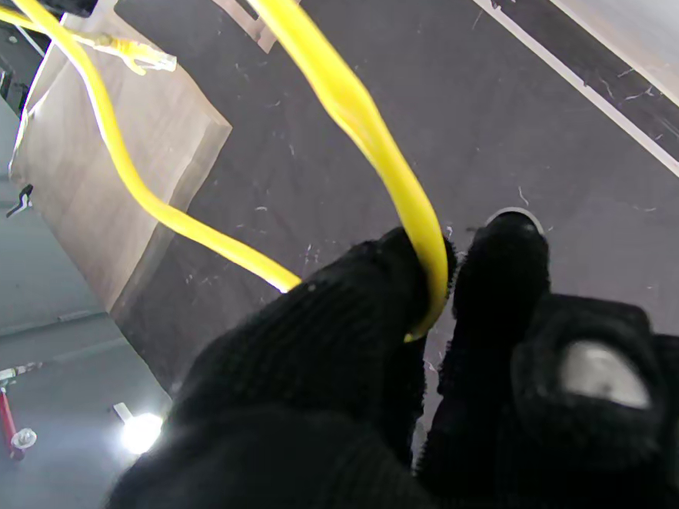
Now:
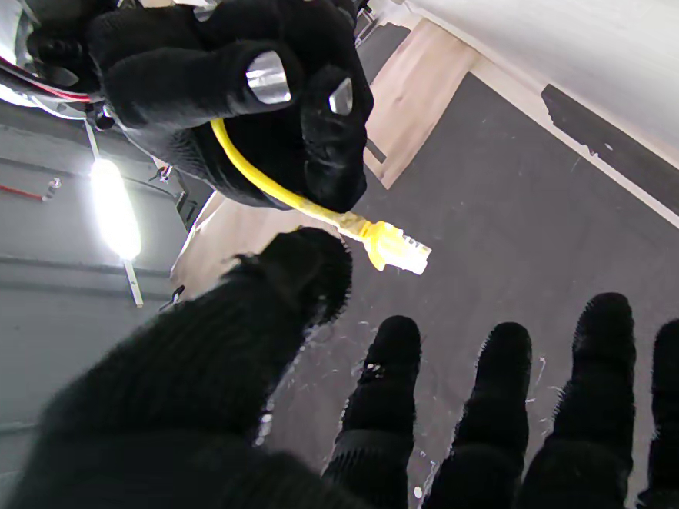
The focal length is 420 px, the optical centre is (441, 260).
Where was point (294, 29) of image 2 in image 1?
out of view
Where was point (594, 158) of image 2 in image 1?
[496, 11]
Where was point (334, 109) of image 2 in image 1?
moved
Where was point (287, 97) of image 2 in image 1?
out of view
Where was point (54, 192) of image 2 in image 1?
out of view
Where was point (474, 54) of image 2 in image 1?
out of view
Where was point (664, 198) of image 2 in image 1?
[564, 56]
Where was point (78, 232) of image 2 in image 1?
out of view
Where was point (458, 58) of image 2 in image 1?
out of view
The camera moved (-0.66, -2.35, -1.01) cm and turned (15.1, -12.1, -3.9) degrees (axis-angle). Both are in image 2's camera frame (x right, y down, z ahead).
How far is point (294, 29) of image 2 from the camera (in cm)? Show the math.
Match in image 1: out of view, so can't triangulate
Estimated depth ≈ 16.5 cm
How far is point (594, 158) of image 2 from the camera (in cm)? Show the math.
Match in image 1: (496, 11)
Lens distortion: small
With the camera's turn undone = (496, 11) rotated by (-15.1, 12.1, 3.9) degrees = (592, 141)
Disparity in y = 141 − 158 = -17 px
Pixels from centre = 141 − 260 = -119 px
Depth = (focal length × move down − pixels from centre × move ahead) / disparity = (420 × (-2.35) − (-119) × (-1.01)) / (-17) = (-987 − 120.19) / (-17) = -1107.19 / (-17) = 65.1 cm
